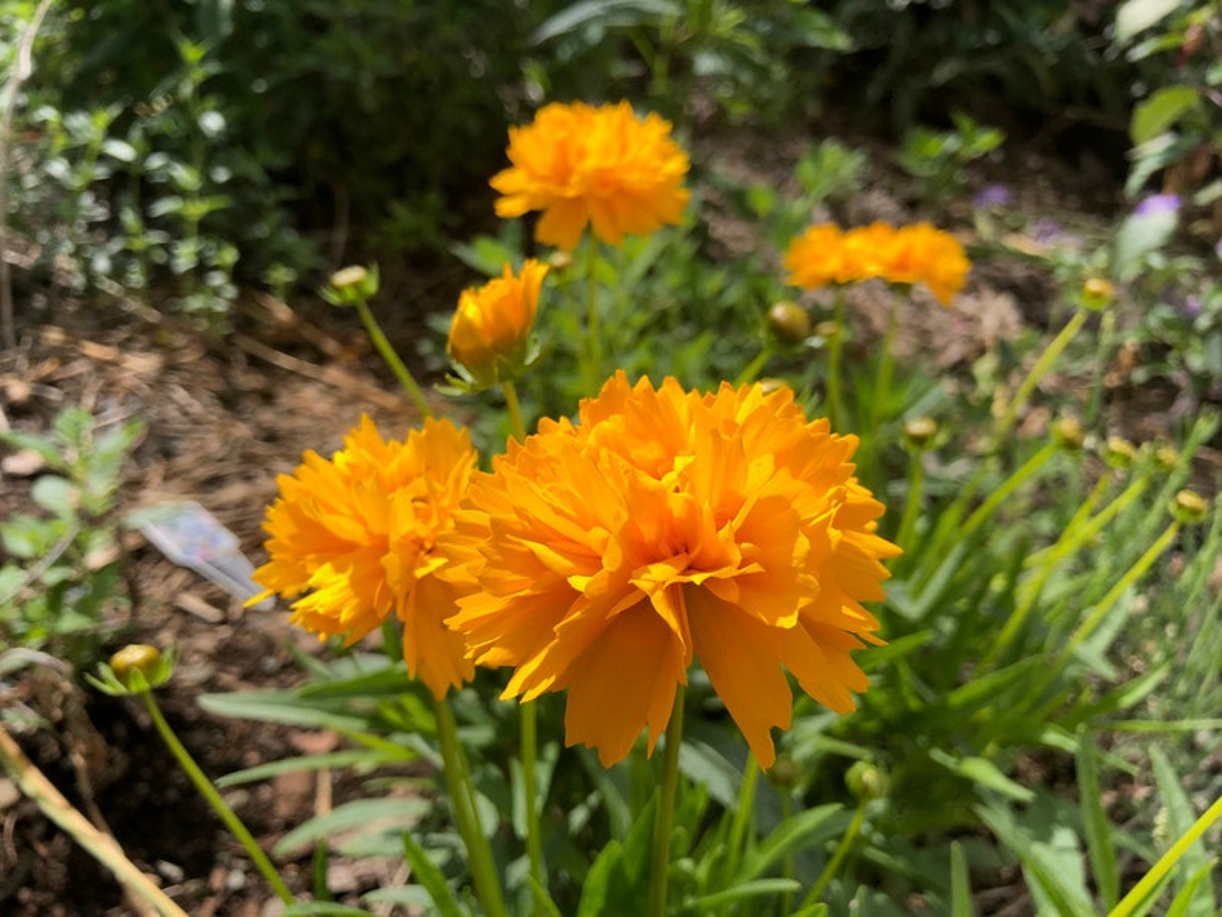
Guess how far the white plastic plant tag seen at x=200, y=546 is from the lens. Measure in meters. From where the picture was taken, the white plastic plant tag seen at x=200, y=546 is about 0.311 meters away.
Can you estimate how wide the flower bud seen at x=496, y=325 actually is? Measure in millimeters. The span of the flower bud seen at x=496, y=325 from edge to edge is 12 millimeters.
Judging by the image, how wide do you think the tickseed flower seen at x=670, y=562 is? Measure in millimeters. The width across the tickseed flower seen at x=670, y=562 works out to 56 millimeters.
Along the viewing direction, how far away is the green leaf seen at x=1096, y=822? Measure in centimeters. The distance between the lens and the green leaf seen at x=1096, y=822 is 22.6 centimeters.
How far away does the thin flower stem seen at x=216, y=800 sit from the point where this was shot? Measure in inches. Seen from the camera, the thin flower stem seen at x=216, y=800 lies at a depth of 8.0 inches.
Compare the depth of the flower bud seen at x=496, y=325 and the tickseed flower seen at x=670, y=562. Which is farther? Of the flower bud seen at x=496, y=325 and the tickseed flower seen at x=670, y=562, the more distant from the viewpoint is the flower bud.
